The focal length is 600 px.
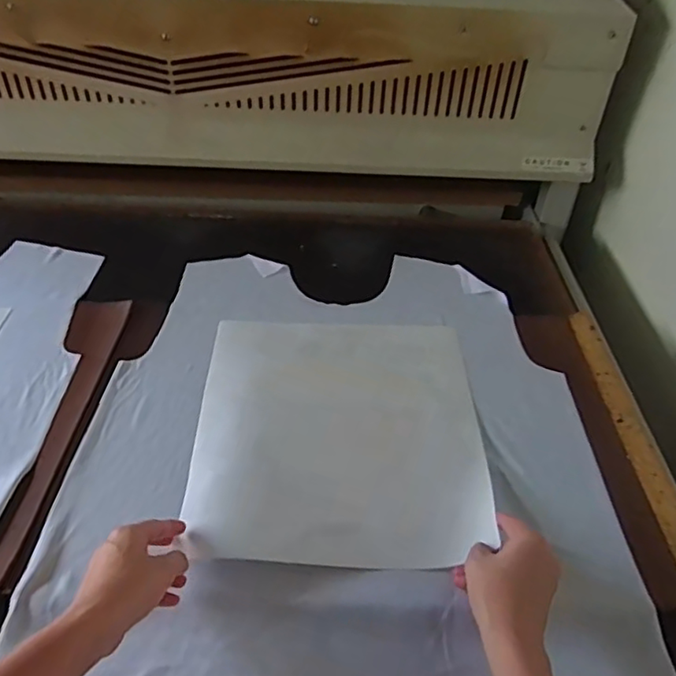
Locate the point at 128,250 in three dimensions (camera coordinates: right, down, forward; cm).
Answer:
(-35.7, -15.0, 101.6)

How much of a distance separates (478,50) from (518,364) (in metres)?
0.496

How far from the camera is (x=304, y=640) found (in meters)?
0.495

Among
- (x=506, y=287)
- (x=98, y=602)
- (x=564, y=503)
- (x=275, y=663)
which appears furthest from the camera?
(x=506, y=287)

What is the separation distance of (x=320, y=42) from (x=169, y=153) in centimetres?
32.2

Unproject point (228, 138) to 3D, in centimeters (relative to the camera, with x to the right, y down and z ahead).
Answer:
(-18.7, -34.0, 101.5)

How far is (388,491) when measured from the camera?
0.607 meters

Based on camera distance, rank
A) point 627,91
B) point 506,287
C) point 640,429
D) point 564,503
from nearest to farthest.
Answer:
1. point 564,503
2. point 640,429
3. point 506,287
4. point 627,91

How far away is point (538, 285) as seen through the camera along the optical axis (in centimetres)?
89.4

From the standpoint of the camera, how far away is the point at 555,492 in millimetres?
605

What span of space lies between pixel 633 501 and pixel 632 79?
72.2 centimetres

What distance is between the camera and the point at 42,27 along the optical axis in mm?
903

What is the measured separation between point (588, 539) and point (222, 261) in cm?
62.5

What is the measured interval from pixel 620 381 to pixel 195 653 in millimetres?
563

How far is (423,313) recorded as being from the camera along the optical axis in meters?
0.828

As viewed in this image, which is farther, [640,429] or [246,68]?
[246,68]

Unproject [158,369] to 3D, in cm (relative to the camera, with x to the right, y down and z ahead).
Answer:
(-22.1, 3.9, 73.5)

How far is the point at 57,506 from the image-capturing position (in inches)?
22.84

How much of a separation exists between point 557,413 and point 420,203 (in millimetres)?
563

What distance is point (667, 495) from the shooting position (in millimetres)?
609

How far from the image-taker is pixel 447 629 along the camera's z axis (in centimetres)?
51.3

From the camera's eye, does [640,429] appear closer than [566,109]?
Yes

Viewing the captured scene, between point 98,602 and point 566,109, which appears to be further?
point 566,109
